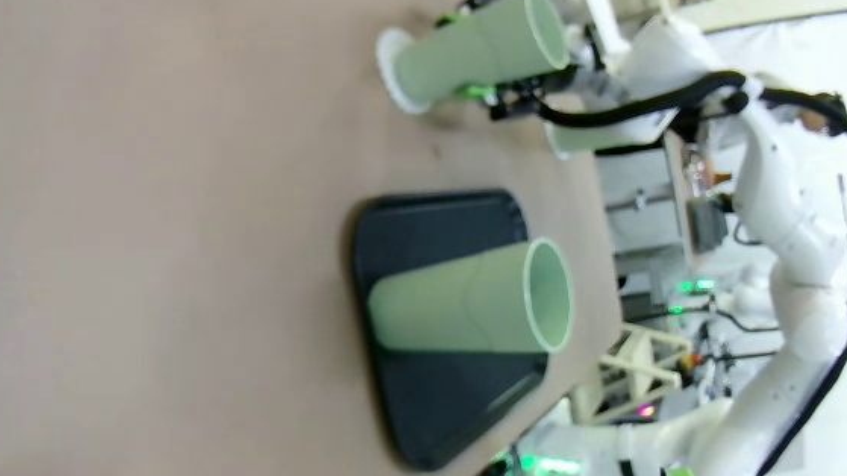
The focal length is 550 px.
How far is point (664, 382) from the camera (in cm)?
207.6
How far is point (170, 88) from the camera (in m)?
0.33
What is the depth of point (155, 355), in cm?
30.5
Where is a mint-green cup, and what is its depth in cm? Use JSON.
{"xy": [496, 300], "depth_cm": 39.4}
